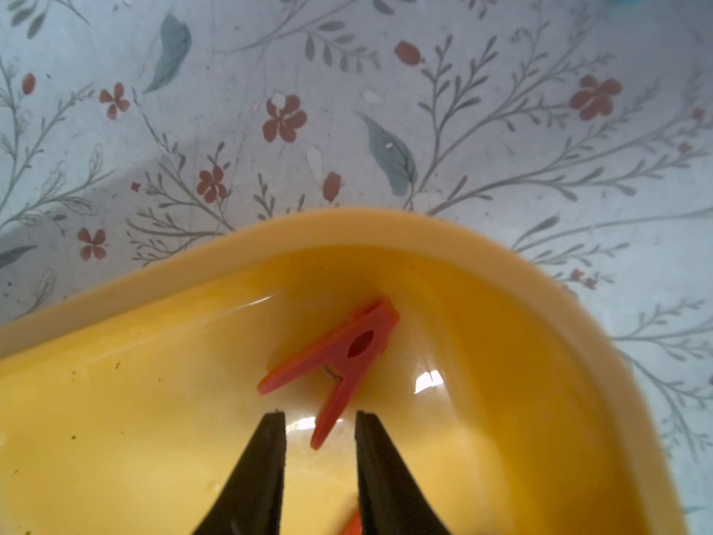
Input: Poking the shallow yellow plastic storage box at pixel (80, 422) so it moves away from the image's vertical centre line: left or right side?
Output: Right.
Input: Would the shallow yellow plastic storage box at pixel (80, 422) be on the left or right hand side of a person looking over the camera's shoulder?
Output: Left.
